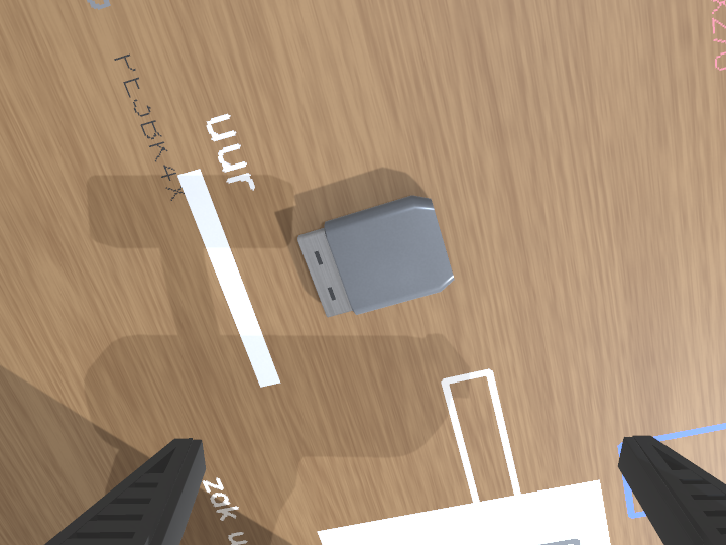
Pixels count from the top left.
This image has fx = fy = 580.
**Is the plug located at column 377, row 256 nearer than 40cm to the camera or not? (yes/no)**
yes

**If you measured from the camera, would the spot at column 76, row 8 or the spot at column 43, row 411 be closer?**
the spot at column 76, row 8

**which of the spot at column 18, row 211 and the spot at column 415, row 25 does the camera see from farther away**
the spot at column 18, row 211

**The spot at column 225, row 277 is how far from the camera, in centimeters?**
approx. 22.3cm

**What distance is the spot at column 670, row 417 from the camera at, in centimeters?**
approx. 23.7cm

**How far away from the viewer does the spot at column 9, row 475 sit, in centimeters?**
approx. 26.4cm

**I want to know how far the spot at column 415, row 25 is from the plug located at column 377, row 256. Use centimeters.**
approx. 7.8cm

